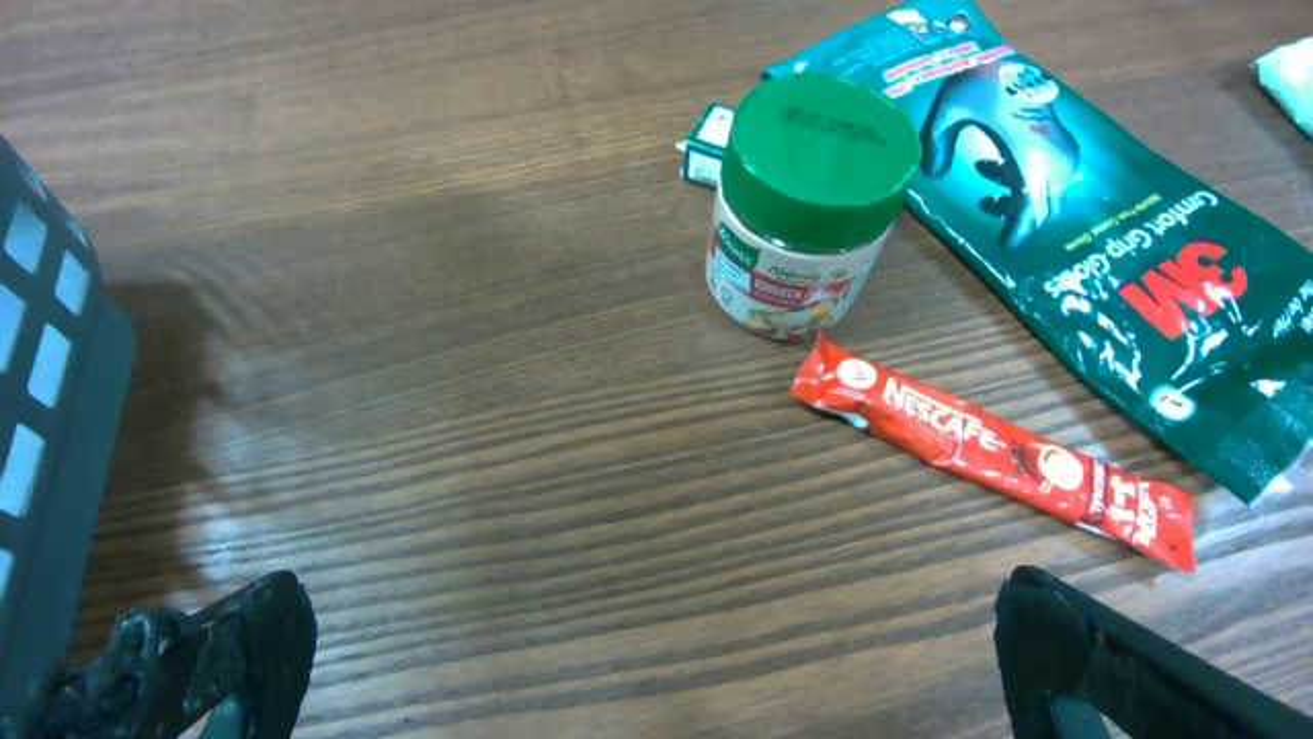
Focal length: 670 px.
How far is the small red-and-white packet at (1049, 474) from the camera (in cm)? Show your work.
Physical size ≈ 15.2 cm
Edges: (802, 367), (1190, 535)
Apparent size = sqrt((1190 - 802)^2 + (535 - 367)^2) = 423 px
Depth = focal length * physical size / apparent size = 670 * 15.2 / 423 = 24.1 cm
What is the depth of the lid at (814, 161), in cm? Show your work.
Physical size ≈ 6.1 cm
Edges: (731, 131), (903, 194)
Apparent size = sqrt((903 - 731)^2 + (194 - 131)^2) = 183 px
Depth = focal length * physical size / apparent size = 670 * 6.1 / 183 = 22.3 cm
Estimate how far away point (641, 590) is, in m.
0.23
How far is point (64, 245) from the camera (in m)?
0.23
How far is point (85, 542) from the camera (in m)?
0.23
